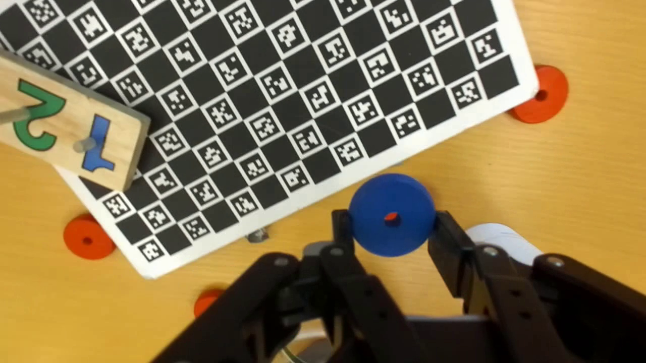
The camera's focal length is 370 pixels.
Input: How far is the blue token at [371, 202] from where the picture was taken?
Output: 16.6 cm
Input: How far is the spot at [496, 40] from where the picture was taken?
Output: 21.5 cm
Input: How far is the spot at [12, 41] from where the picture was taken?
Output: 22.1 cm
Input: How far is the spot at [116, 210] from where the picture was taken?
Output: 25.9 cm
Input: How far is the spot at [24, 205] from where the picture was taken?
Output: 27.4 cm
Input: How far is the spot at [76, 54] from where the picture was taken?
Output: 22.3 cm
